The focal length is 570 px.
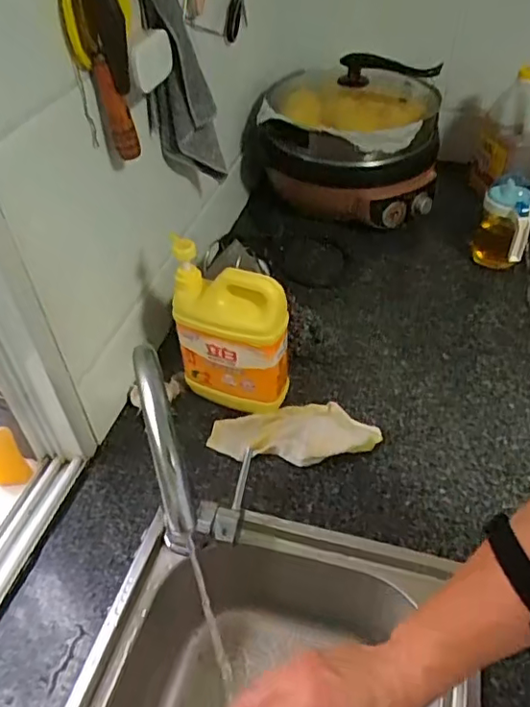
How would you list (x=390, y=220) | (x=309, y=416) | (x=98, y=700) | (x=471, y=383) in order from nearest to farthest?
(x=98, y=700) < (x=309, y=416) < (x=471, y=383) < (x=390, y=220)

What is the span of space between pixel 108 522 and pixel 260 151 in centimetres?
75.9

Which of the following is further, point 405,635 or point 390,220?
point 390,220

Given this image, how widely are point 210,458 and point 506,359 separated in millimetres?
492

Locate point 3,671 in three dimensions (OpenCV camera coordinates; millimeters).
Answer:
(-268, 326, 580)

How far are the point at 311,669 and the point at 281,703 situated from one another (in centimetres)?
3.2

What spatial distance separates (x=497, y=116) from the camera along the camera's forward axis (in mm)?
1219

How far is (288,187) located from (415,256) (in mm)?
294

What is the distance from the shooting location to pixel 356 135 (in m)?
0.991

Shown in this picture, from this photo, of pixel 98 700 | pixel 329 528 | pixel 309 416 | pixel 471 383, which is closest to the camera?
pixel 98 700

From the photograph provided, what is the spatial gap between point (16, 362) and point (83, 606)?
28.4 centimetres

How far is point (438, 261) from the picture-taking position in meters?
1.148

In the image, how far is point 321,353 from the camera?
2.925 ft

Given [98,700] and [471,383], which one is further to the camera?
[471,383]

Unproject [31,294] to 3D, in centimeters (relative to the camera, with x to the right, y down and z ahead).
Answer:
(-24.2, -6.1, 58.6)

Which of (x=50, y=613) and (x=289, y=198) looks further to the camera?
(x=289, y=198)

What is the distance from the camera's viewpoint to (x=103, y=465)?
75.7 centimetres

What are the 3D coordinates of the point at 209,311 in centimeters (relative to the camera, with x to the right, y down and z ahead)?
(-6.9, -5.2, 70.9)

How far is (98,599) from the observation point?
630mm

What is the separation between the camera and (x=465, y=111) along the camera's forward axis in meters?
1.415

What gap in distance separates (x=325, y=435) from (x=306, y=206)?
0.592 meters

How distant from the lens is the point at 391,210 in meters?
1.117

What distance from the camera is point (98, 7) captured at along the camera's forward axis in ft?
1.884
